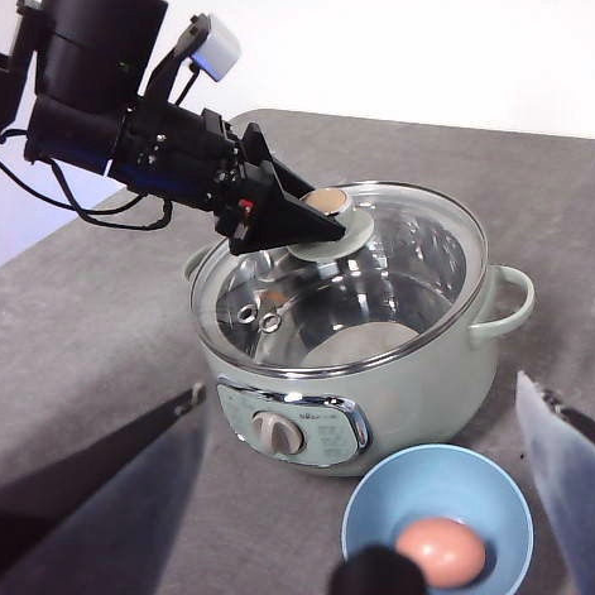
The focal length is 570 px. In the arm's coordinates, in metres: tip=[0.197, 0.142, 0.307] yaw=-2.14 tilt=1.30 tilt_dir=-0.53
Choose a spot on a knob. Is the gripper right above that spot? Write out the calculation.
Knob: at (278, 433)
Where the gripper would land: (393, 538)
Gap right in the image ≈ -0.088 m
Gap up in the image ≈ 0.163 m
Image right, in the arm's axes = (cos(yaw), sin(yaw)) = (cos(-2.14), sin(-2.14)) = (-0.539, -0.842)
Image up, in the arm's axes = (-sin(yaw), cos(yaw)) = (0.842, -0.539)
Move = gap right × image right + gap up × image up = -0.088 × (-0.539, -0.842) + 0.163 × (0.842, -0.539) = (0.185, -0.014) m
Goal = tip + move = (0.197, 0.142) + (0.185, -0.014) = (0.382, 0.128) m
Length of the move = √(0.185² + (-0.014)²) = 0.186 m
Lined up (within 0.02 m)? 0.186 ≥ 0.02, so no
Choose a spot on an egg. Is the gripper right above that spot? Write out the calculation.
Egg: at (447, 550)
Where the gripper would land: (393, 538)
Gap right in the image ≈ 0.019 m
Gap up in the image ≈ 0.101 m (measured in the arm's xy plane; from this camera angle, the point appears below the landing spot)
Image right, in the arm's axes = (cos(yaw), sin(yaw)) = (cos(-2.14), sin(-2.14)) = (-0.539, -0.842)
Image up, in the arm's axes = (-sin(yaw), cos(yaw)) = (0.842, -0.539)
Move = gap right × image right + gap up × image up = 0.019 × (-0.539, -0.842) + 0.101 × (0.842, -0.539) = (0.075, -0.070) m
Goal = tip + move = (0.197, 0.142) + (0.075, -0.070) = (0.272, 0.072) m
Length of the move = √(0.075² + (-0.070)²) = 0.103 m
Lined up (within 0.02 m)? 0.103 ≥ 0.02, so no
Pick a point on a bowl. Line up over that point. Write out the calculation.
Bowl: at (436, 480)
Where the gripper would land: (393, 538)
Gap right in the image ≈ 0.017 m
Gap up in the image ≈ 0.156 m
Image right, in the arm's axes = (cos(yaw), sin(yaw)) = (cos(-2.14), sin(-2.14)) = (-0.539, -0.842)
Image up, in the arm's axes = (-sin(yaw), cos(yaw)) = (0.842, -0.539)
Move = gap right × image right + gap up × image up = 0.017 × (-0.539, -0.842) + 0.156 × (0.842, -0.539) = (0.122, -0.098) m
Goal = tip + move = (0.197, 0.142) + (0.122, -0.098) = (0.319, 0.044) m
Length of the move = √(0.122² + (-0.098)²) = 0.156 m
Already lined up (within 0.02 m)? 0.156 ≥ 0.02, so no
